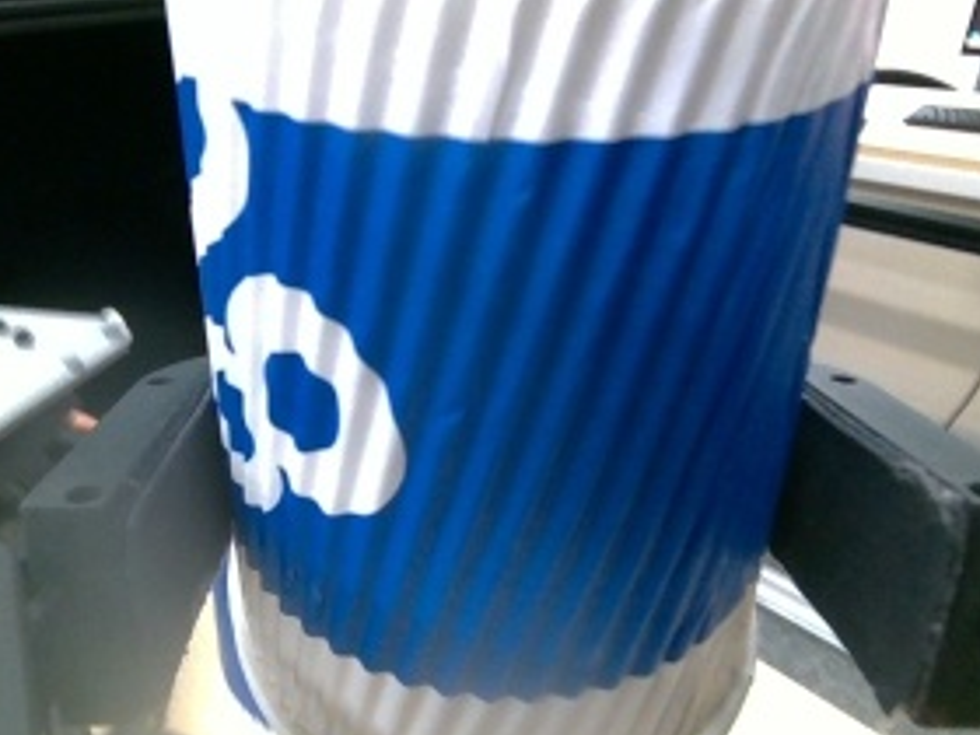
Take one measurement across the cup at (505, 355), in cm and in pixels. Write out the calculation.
True span ~ 5.4 cm
Edge pixels: (211, 355), (806, 355)
Apparent span = 806 - 211 = 595 px
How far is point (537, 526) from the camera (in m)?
0.062
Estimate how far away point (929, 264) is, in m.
1.344
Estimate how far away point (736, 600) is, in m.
0.077
